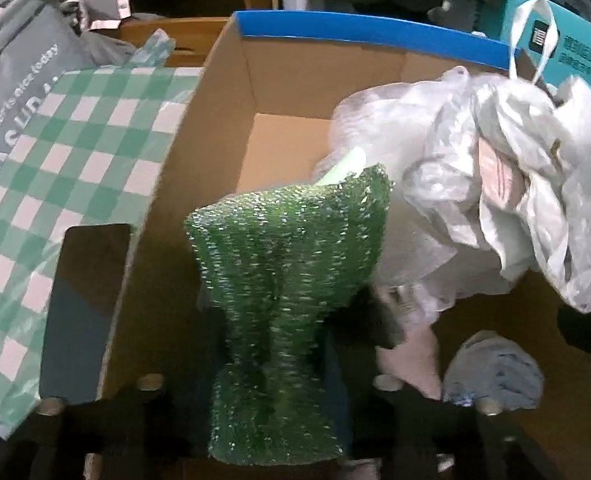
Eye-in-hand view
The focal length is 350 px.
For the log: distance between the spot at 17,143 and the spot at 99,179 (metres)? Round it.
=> 0.15 metres
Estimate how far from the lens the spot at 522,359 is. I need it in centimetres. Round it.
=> 13 centimetres
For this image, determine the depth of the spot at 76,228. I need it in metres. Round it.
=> 0.27 metres
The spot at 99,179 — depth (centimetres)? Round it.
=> 29 centimetres
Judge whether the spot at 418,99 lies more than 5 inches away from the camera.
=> Yes
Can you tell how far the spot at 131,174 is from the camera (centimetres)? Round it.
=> 29 centimetres
